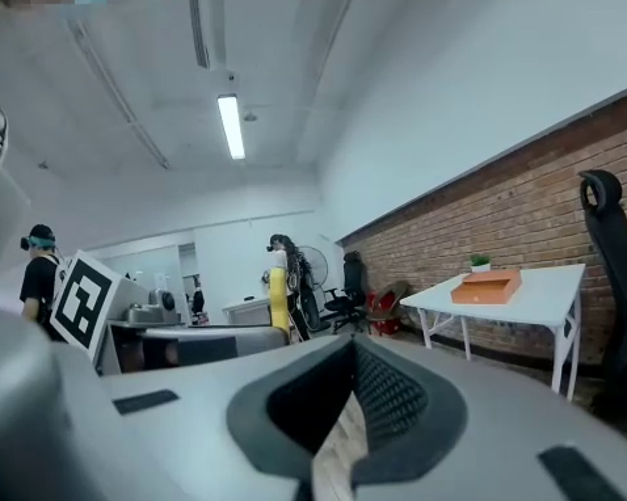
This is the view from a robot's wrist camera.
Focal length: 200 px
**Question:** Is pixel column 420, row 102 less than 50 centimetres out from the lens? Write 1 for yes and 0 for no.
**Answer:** 0

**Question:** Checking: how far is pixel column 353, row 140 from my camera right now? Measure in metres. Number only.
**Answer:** 2.319

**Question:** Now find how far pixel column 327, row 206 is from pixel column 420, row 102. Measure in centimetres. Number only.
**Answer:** 265.6

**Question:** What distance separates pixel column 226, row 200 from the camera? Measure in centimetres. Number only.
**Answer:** 362.3

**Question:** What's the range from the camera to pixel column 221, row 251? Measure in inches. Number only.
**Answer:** 137.7

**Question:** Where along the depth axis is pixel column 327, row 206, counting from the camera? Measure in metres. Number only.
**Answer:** 3.751

